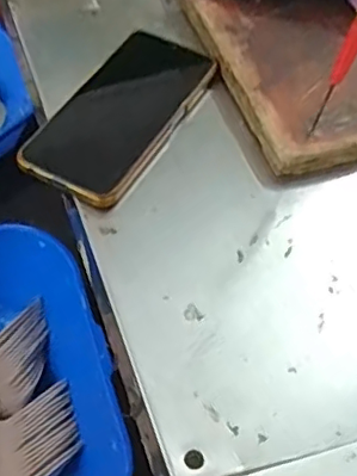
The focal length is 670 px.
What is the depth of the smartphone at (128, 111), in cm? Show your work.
Opposite edges: (174, 43), (59, 189)
Actual span parallel to the image plane ≈ 13.3 cm
Apparent span = sqrt((174 - 59)^2 + (189 - 43)^2) = 186 px
Distance = focal length * actual span / apparent span = 670 * 13.3 / 186 = 47.9 cm
